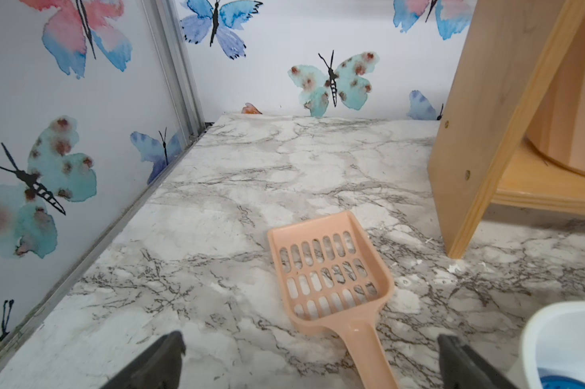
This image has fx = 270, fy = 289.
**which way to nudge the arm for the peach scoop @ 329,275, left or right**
right

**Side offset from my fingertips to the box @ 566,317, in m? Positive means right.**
0.145

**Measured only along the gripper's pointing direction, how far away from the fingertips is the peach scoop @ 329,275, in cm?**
12.4

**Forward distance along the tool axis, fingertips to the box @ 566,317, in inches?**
1.7

